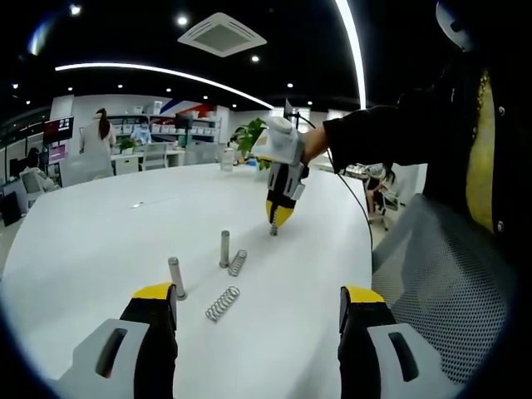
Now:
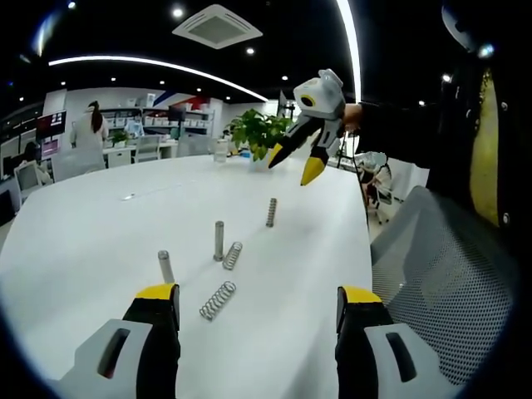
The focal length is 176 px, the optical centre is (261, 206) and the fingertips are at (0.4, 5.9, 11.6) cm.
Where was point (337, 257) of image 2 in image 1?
[338, 264]
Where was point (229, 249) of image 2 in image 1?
[234, 257]
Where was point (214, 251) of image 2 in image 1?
[220, 258]
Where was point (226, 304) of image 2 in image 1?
[230, 308]
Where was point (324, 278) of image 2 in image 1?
[327, 286]
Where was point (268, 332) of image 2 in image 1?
[270, 335]
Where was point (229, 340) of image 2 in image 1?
[232, 341]
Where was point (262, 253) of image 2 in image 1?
[266, 260]
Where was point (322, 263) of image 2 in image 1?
[324, 270]
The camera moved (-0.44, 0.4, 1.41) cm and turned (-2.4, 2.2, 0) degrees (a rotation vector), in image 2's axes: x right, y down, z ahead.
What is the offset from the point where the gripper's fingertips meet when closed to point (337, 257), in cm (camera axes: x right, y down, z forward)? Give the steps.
Same point in image 1: (338, 264)
Lens distortion: too large to triangulate
Estimated depth ≈ 27.6 cm
Right of the camera ≈ 13.2 cm
Down from the camera ≈ 8.7 cm
Offset = (right, down, depth) − fingertips = (13.2, 8.7, 27.6) − (0.4, 5.9, 11.6) = (12.8, 2.8, 16.0) cm
Would the fingertips close on that exact spot? no
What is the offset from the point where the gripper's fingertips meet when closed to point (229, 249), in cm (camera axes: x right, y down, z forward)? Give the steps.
Same point in image 1: (234, 257)
Lens distortion: small
Corrected for the turn = (234, 257) rotated by (2.4, -2.2, 0) degrees = (227, 249)
Parallax in x = 227 − 229 = -2 px, too small to triangulate
Estimated depth ≈ 25.3 cm
Right of the camera ≈ -4.6 cm
Down from the camera ≈ 6.4 cm
Offset = (right, down, depth) − fingertips = (-4.6, 6.4, 25.3) − (0.4, 5.9, 11.6) = (-5.0, 0.5, 13.7) cm
Would the fingertips close on that exact spot? no
